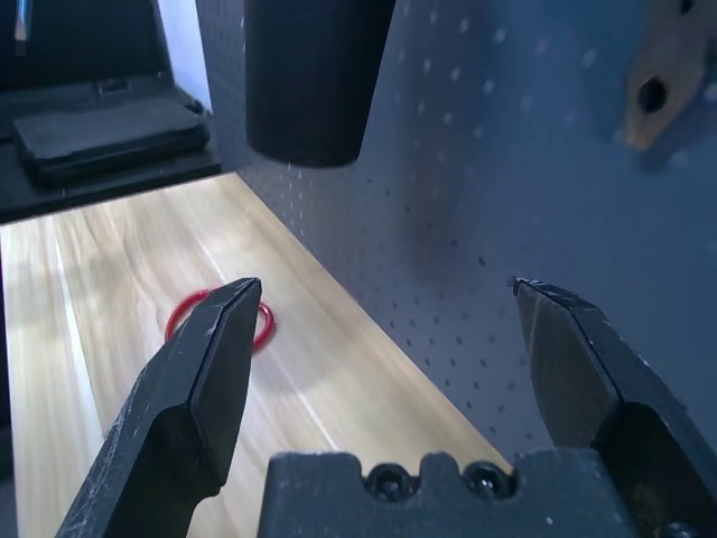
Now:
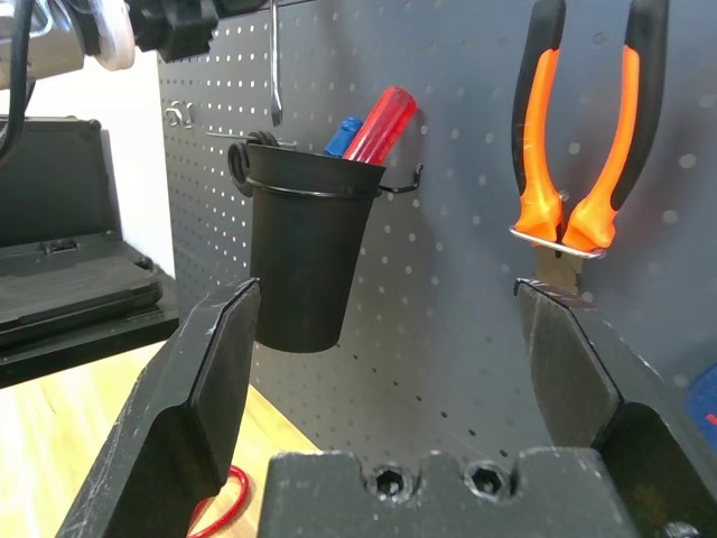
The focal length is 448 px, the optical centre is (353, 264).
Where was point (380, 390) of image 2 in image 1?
[412, 232]
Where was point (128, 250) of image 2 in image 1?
[179, 93]
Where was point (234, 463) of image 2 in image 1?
[262, 299]
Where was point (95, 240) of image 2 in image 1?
[146, 81]
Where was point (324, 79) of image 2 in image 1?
out of view
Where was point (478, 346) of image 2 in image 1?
[532, 176]
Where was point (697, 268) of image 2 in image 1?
out of view
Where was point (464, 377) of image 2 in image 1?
[509, 215]
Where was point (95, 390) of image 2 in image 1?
[133, 222]
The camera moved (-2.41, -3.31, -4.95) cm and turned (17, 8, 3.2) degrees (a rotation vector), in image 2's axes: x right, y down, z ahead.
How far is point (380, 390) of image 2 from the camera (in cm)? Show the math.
Match in image 1: (412, 232)
Lens distortion: small
With the camera's turn undone = (412, 232) rotated by (-17, -8, -3.2) degrees = (351, 365)
Parallax in x = 351 - 380 = -29 px
Pixels from centre = 351 - 353 = -2 px
Depth = (focal length × move right - pixels from centre × move ahead) / parallax = (448 × (-2.41) - (-2) × (-4.95)) / (-29) = (-1079.68 - 9.9) / (-29) = -1089.58 / (-29) = 37.6 cm
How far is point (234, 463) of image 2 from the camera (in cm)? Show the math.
Match in image 1: (262, 299)
Lens distortion: small
With the camera's turn undone = (262, 299) rotated by (-17, -8, -3.2) degrees = (191, 453)
Parallax in x = 191 - 234 = -43 px
Pixels from centre = 191 - 353 = -162 px
Depth = (focal length × move right - pixels from centre × move ahead) / parallax = (448 × (-2.41) - (-162) × (-4.95)) / (-43) = (-1079.68 - 801.9) / (-43) = -1881.58 / (-43) = 43.8 cm
